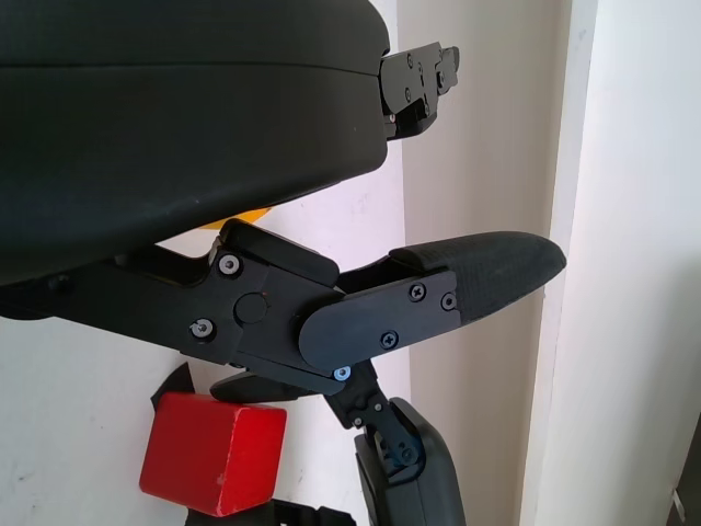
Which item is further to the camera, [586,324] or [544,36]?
[586,324]

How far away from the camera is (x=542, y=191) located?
17.40 inches

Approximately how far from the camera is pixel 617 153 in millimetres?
474

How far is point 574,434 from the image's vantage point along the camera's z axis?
64.4 cm

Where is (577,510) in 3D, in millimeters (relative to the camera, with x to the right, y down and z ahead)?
(380, 417, 707)

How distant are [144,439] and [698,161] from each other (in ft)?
1.912

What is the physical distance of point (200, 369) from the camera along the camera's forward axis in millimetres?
232

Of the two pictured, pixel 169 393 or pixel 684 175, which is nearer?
pixel 169 393

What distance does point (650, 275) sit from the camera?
52.6 cm

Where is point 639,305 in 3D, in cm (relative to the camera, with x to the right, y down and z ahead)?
(37.0, 5.9, 54.4)

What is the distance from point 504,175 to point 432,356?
26.7cm

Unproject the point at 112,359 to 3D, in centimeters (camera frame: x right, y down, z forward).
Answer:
(-10.0, 4.3, 18.1)

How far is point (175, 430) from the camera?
0.200 m

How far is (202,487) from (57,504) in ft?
0.176

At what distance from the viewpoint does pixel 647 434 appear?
62.3 centimetres

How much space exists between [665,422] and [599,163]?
40.2 cm

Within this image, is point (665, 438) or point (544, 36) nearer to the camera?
point (544, 36)

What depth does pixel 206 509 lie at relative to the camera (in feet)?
0.610

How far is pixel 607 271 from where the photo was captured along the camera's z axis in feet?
1.742

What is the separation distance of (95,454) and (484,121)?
1.370 feet

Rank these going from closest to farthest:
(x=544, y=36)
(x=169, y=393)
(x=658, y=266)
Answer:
1. (x=169, y=393)
2. (x=544, y=36)
3. (x=658, y=266)

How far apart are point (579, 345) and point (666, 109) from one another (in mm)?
306

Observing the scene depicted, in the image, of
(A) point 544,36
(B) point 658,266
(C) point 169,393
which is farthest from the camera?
(B) point 658,266
